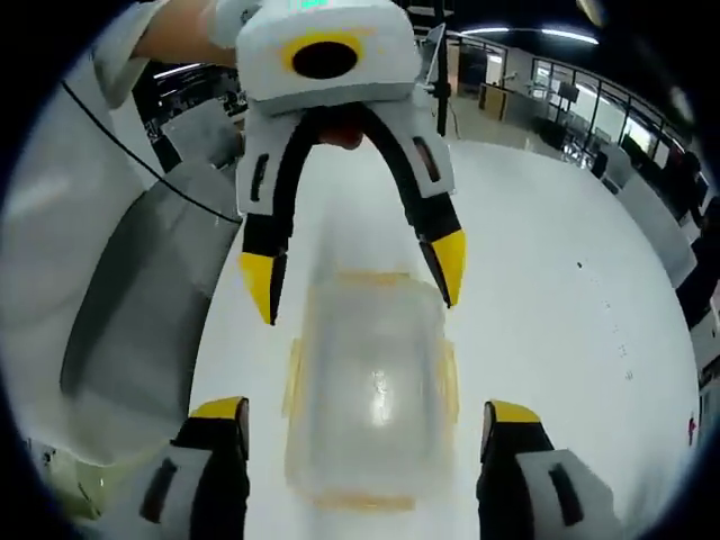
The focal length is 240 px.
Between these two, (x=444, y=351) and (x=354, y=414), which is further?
(x=444, y=351)

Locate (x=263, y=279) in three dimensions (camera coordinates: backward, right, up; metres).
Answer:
(-0.137, -0.060, 0.005)

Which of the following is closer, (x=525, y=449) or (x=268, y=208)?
(x=525, y=449)

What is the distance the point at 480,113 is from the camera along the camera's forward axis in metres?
3.511

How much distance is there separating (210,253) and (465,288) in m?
0.397

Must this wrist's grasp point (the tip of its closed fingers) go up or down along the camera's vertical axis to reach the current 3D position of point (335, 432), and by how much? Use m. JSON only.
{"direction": "down", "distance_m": 0.081}

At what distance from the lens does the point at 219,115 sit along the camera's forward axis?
0.969 meters

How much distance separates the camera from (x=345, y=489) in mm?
158

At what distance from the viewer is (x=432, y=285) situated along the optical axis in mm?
280

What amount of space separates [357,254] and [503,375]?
0.771ft

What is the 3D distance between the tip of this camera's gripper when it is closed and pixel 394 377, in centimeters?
10.1

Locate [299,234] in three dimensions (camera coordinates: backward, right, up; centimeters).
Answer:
(-35.0, -9.5, 8.2)

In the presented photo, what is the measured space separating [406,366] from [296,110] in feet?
0.757

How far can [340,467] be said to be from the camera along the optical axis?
0.564 ft

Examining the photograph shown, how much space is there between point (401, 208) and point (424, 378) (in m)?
0.267

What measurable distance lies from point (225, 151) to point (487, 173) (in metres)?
1.469

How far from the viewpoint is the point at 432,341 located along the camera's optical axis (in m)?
0.239

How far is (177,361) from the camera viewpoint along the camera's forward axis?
0.242 metres

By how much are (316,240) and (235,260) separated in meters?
0.134

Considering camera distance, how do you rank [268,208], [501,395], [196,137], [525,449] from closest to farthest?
[525,449] < [268,208] < [501,395] < [196,137]

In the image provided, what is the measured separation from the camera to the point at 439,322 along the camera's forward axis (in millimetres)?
251

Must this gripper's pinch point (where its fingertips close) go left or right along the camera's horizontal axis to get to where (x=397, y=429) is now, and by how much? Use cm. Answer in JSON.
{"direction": "right", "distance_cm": 2.2}

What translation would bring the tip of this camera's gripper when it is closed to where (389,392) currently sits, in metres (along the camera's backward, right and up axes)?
(-0.085, 0.016, -0.046)

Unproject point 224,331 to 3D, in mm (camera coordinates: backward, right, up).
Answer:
(-262, -174, -55)

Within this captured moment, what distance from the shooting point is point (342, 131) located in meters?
0.126

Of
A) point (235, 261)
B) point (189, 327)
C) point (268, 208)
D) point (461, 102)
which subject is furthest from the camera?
point (461, 102)

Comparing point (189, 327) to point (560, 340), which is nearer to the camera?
point (560, 340)
